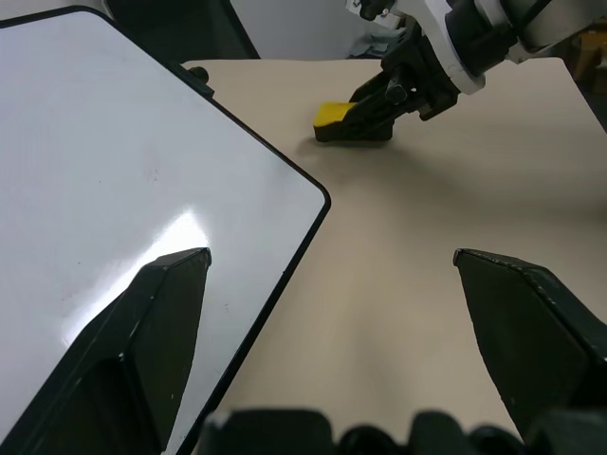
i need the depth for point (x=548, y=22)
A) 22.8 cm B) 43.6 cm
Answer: A
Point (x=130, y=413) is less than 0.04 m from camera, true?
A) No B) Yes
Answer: A
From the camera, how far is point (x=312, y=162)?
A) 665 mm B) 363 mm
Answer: B
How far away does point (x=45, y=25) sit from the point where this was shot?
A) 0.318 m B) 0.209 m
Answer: B
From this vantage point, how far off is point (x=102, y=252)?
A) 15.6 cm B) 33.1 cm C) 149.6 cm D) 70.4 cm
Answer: A
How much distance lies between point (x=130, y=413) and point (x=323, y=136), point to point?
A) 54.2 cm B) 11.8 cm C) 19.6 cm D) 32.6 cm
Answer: D
